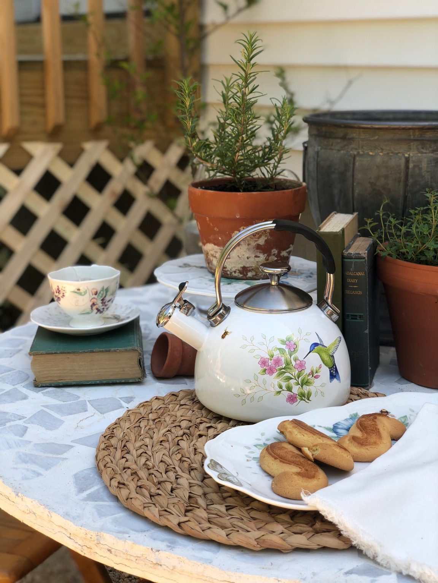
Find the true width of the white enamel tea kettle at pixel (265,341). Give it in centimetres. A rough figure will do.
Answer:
23
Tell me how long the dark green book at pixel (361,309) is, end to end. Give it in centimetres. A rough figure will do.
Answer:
21
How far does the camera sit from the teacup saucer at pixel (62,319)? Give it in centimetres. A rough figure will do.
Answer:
151
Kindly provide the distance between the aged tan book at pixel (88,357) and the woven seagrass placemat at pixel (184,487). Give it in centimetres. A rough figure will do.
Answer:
34
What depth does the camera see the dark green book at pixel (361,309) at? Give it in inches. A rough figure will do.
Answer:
54
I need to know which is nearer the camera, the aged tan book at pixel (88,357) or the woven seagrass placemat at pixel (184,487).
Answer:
woven seagrass placemat
